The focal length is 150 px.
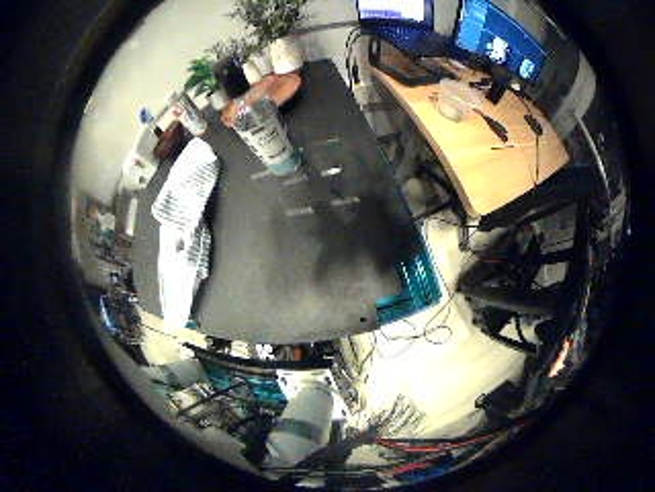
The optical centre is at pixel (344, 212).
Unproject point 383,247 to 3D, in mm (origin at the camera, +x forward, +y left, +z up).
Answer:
(231, -53, -60)

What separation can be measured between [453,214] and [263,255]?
4.145 feet

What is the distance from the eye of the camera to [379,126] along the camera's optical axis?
1027 millimetres

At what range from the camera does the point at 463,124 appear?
0.331 m

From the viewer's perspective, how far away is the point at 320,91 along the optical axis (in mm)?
378

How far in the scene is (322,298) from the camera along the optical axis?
210mm

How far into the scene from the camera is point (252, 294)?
0.702 ft

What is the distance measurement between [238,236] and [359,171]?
0.859 ft

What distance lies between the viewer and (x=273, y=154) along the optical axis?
0.727ft

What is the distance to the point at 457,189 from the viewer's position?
0.947ft

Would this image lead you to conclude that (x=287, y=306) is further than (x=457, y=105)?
No

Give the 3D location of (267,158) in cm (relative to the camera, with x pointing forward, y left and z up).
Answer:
(22.8, 13.6, 8.1)

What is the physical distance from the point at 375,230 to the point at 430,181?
44.52 inches

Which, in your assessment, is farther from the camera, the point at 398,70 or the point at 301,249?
the point at 398,70

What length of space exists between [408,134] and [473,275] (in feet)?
3.752

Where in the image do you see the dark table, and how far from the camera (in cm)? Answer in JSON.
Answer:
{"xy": [306, 247], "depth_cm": 23.8}

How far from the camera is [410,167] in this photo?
2.392ft

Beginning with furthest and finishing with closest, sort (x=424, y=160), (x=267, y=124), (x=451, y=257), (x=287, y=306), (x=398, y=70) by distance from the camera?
(x=424, y=160) → (x=451, y=257) → (x=398, y=70) → (x=287, y=306) → (x=267, y=124)

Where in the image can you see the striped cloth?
(185, 230)
